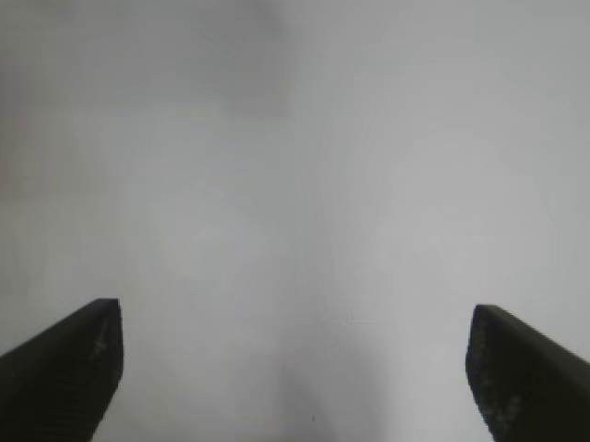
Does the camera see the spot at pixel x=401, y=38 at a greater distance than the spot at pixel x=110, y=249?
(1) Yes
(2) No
2

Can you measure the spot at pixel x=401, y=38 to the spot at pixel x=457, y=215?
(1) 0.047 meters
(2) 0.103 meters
2

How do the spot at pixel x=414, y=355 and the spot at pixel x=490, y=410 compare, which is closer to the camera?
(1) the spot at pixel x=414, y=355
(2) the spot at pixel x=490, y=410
2

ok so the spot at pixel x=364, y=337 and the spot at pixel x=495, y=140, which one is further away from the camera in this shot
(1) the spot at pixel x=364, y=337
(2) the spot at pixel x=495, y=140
1

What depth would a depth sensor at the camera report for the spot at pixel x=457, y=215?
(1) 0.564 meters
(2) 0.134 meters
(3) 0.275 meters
3

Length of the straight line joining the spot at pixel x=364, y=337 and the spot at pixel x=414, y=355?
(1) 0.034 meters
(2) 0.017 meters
1

